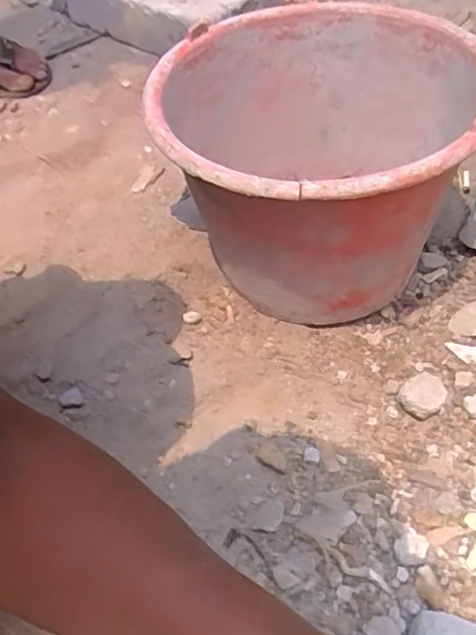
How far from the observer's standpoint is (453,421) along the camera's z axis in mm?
494

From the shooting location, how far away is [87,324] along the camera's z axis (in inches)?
22.69

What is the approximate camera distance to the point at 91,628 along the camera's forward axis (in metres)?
0.279

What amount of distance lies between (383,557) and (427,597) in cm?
3.8

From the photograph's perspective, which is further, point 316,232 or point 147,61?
point 147,61

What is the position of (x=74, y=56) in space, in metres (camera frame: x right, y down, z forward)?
(-0.248, -0.394, 0.886)

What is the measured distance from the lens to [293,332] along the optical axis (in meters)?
0.558

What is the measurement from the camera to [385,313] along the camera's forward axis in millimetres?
568

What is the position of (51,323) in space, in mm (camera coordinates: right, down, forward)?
(-181, 6, 574)

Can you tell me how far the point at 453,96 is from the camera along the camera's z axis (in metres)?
0.508

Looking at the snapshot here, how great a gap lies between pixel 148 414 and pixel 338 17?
1.298ft

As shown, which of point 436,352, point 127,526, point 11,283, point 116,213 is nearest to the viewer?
point 127,526

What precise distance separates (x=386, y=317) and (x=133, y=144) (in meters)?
0.397

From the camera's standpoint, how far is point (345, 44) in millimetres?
547

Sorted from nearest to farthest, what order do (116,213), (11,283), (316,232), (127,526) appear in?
1. (127,526)
2. (316,232)
3. (11,283)
4. (116,213)

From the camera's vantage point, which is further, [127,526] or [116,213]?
[116,213]

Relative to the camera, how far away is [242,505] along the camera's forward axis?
46.5 centimetres

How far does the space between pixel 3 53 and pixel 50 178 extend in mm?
236

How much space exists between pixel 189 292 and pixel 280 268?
5.67 inches

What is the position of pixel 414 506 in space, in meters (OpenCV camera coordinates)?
(0.135, 0.144, 0.454)

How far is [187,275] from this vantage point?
61.6cm

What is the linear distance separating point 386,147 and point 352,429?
290 millimetres

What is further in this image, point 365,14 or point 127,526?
point 365,14
